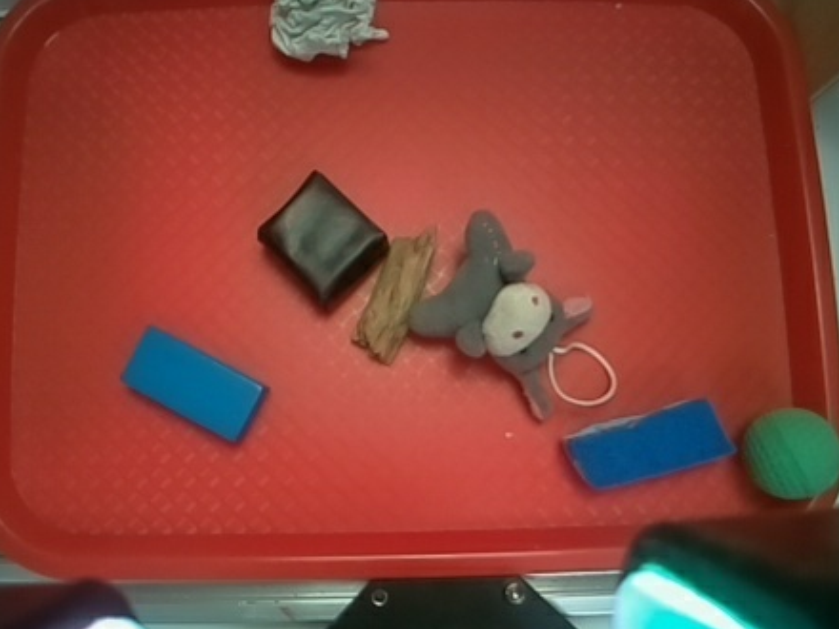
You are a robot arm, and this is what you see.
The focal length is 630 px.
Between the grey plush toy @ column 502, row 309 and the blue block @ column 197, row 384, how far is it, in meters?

Around 0.138 meters.

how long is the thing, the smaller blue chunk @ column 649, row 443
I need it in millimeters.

Somewhere around 68 millimeters.

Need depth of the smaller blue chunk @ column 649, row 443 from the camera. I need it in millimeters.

The smaller blue chunk @ column 649, row 443 sits about 274 millimeters away.

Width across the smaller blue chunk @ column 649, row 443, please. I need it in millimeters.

Looks like 28 millimeters.

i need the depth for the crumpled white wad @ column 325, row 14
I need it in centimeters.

The depth is 28.9 centimeters.

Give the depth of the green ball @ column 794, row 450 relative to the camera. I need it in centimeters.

The depth is 25.8 centimeters.

